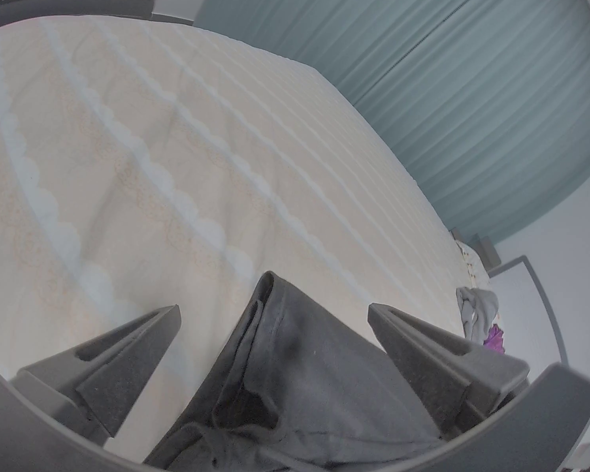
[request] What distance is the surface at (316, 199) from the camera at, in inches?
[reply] About 10.0 inches
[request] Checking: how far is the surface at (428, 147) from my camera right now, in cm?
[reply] About 123.3 centimetres
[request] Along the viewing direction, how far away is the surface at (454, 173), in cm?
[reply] About 126.5 centimetres
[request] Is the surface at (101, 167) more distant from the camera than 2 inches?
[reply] Yes
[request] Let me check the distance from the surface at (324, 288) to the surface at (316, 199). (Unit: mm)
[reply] About 112 millimetres
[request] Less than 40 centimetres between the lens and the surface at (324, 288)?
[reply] Yes
